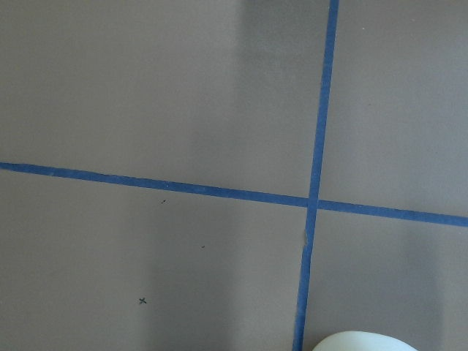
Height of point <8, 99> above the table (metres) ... 0.000
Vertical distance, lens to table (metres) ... 0.365
